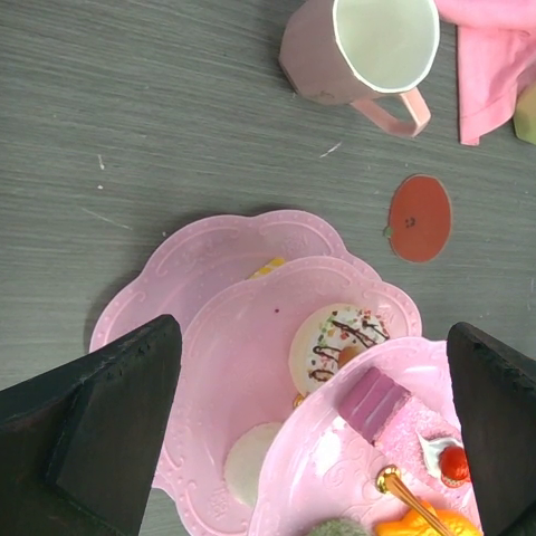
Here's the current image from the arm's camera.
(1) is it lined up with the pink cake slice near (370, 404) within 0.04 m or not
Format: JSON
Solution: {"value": false}
